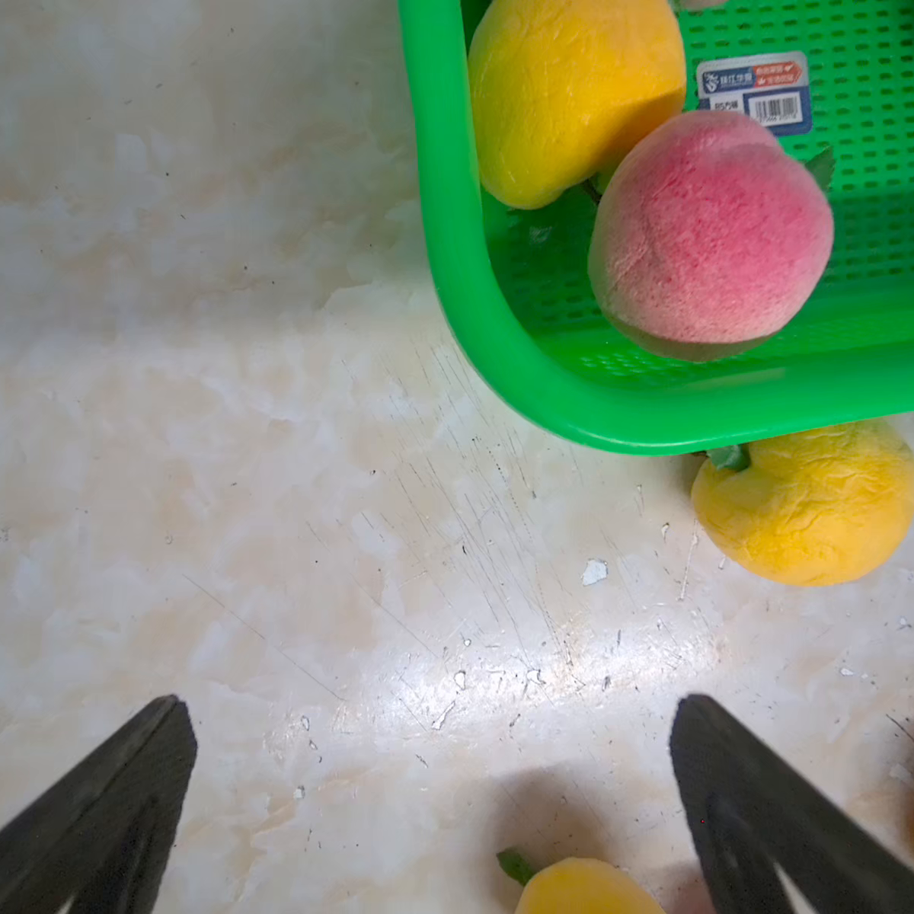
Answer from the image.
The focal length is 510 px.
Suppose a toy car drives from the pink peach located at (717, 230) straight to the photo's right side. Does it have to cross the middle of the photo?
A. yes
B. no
B
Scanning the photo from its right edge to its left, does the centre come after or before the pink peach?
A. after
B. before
A
